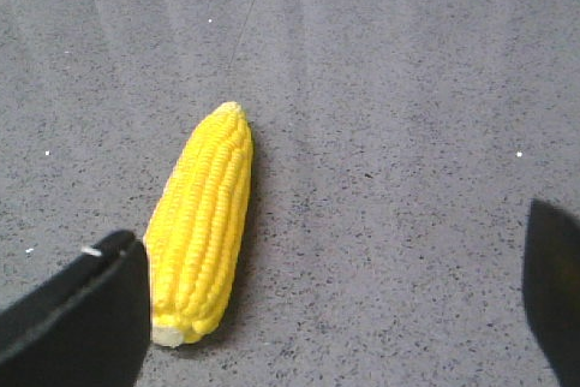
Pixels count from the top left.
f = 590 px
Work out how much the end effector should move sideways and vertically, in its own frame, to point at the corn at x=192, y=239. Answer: 7.3 centimeters to the left / 9.7 centimeters down.
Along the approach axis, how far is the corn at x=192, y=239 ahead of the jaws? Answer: 15.8 centimeters.
